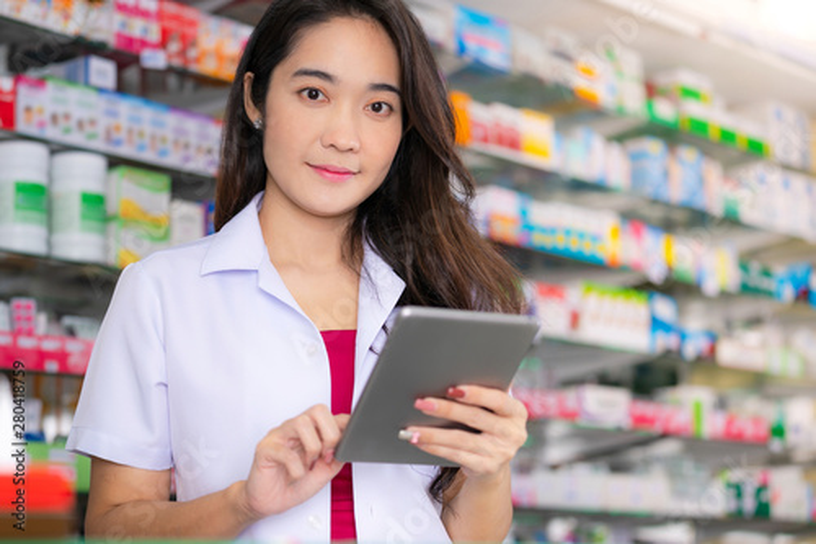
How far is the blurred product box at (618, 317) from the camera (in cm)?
393.6
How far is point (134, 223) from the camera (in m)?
2.734
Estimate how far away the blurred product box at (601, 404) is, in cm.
384.2
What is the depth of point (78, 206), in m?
2.635
